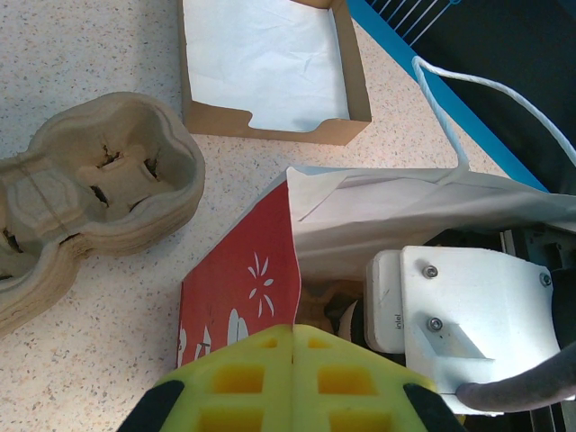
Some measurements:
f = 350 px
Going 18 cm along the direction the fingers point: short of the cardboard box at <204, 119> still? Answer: Yes
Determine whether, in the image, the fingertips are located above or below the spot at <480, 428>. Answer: Above
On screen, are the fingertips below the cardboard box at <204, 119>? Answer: Yes
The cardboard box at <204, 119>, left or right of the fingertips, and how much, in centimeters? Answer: left by 9.0
